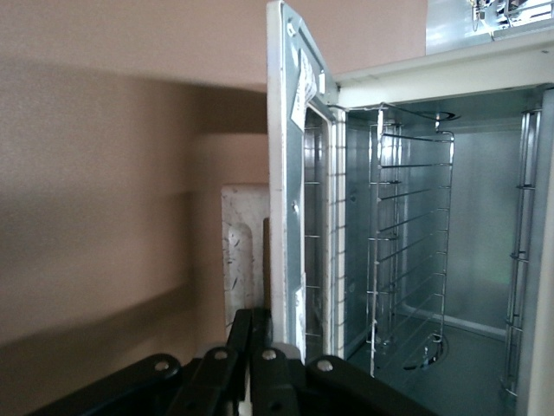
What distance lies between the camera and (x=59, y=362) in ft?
0.548

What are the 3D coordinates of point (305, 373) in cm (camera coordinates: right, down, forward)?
(0.8, 5.1, 10.3)

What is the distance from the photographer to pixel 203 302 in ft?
0.775

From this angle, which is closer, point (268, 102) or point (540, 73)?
point (268, 102)

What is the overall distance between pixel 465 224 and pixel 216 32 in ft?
1.256

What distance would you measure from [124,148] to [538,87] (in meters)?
0.243

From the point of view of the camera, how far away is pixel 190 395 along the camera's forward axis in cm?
8.1

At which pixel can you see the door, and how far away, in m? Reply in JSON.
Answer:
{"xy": [281, 173], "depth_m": 0.130}

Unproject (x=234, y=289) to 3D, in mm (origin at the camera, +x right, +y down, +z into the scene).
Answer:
(-24, 41, 170)

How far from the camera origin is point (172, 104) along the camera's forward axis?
0.680ft

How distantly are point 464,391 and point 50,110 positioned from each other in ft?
1.354

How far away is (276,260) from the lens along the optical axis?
0.134m

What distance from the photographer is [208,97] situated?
229 mm

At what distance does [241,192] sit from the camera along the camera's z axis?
16.7cm

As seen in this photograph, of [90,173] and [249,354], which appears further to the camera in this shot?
[90,173]

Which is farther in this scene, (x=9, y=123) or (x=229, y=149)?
(x=229, y=149)

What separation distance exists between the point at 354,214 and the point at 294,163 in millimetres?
205

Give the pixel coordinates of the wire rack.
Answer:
(407, 251)

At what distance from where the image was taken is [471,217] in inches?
17.04
